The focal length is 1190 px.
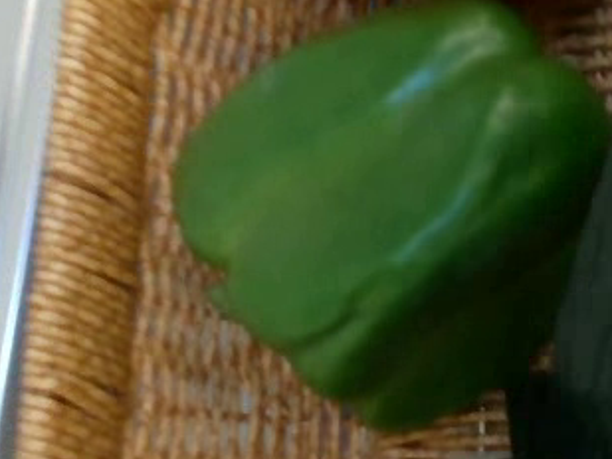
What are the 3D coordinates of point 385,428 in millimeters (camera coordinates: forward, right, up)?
(243, 16, -41)

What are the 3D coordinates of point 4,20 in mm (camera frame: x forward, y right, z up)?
(412, -99, 69)

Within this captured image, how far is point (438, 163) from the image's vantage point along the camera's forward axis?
0.216 m

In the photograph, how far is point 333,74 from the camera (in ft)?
0.763

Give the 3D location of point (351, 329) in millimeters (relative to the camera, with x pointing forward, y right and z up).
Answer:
(217, 8, -18)

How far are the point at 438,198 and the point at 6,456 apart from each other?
206 millimetres

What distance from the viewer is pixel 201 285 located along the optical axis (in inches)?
10.59

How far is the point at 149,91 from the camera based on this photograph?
26.3cm

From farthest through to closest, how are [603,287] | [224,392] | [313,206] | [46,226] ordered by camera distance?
[224,392] > [46,226] > [313,206] > [603,287]

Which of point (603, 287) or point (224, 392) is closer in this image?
point (603, 287)

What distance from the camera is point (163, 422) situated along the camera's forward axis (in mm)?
259

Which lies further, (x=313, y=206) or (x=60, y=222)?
(x=60, y=222)

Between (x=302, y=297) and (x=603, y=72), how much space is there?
3.91 inches

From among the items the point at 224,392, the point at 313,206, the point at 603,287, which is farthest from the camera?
the point at 224,392

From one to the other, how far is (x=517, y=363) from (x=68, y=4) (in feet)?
0.390

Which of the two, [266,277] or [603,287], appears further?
[266,277]

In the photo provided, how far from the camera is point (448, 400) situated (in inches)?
9.61

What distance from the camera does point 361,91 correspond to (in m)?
0.227

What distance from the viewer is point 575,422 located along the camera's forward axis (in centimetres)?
16.3

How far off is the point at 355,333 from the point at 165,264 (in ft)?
0.197

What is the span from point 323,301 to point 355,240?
13mm

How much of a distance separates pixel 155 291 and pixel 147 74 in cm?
4.7

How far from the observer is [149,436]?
25.7cm
